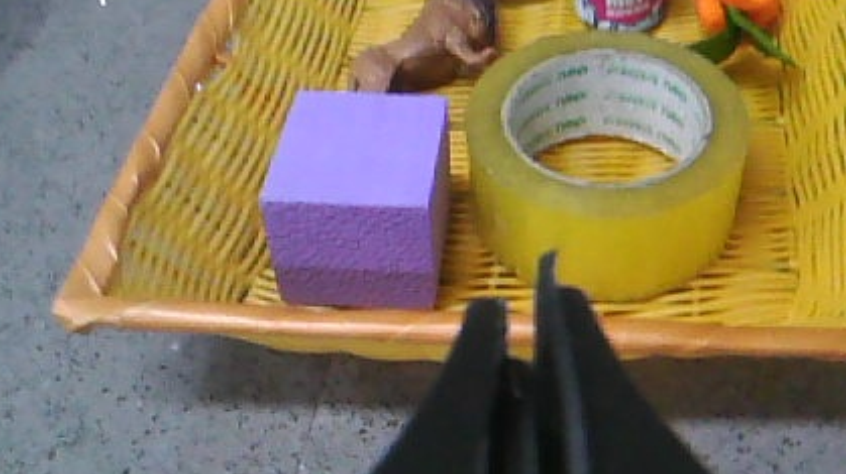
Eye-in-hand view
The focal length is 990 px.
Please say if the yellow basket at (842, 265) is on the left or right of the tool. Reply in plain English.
In the photo, the yellow basket at (842, 265) is found to the right of the gripper.

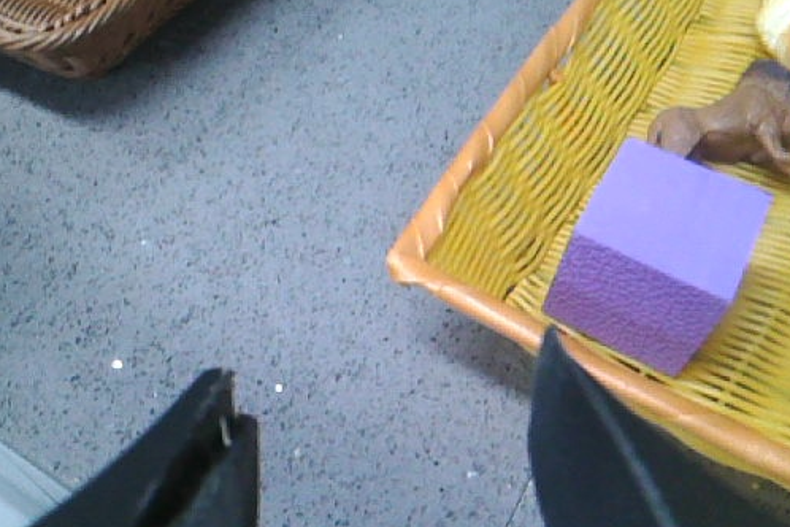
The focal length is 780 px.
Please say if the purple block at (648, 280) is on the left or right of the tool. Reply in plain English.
In the photo, the purple block at (648, 280) is found to the right of the gripper.

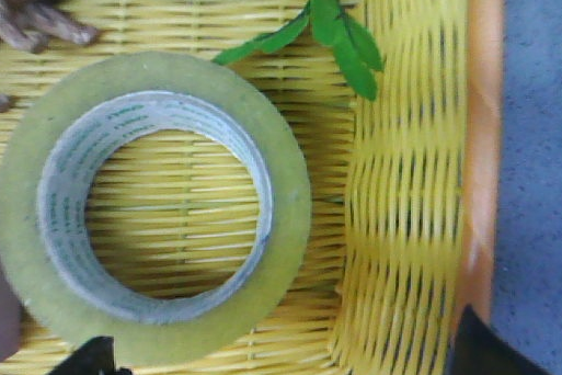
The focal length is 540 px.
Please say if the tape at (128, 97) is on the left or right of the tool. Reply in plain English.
In the photo, the tape at (128, 97) is found to the left of the gripper.

